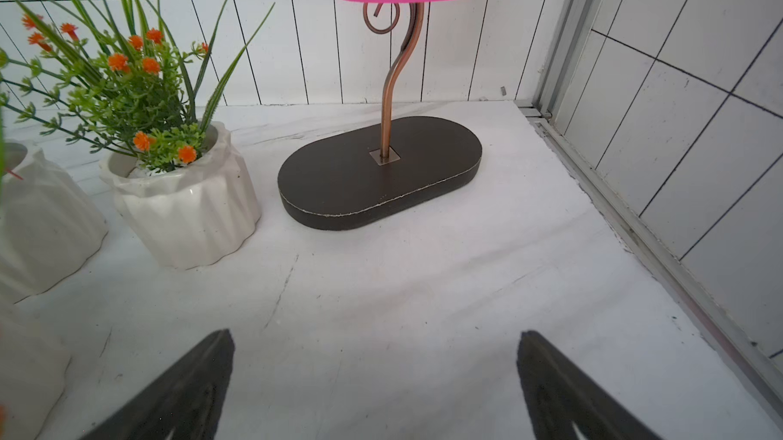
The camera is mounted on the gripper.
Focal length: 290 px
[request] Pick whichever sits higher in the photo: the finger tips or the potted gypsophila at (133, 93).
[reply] the potted gypsophila at (133, 93)
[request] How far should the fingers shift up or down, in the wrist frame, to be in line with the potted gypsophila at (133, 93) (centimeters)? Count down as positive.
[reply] -5.9
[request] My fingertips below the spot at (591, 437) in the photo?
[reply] no
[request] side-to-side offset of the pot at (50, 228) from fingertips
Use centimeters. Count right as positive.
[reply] -23.7
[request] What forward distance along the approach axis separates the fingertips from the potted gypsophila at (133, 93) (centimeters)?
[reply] 8.7
